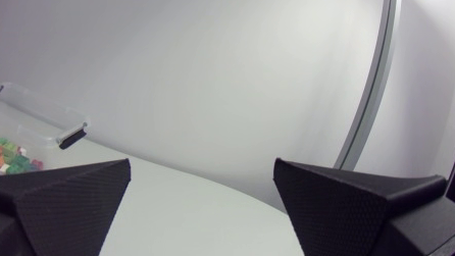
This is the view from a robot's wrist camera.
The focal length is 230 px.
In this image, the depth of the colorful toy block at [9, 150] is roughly thirty-one centimetres.
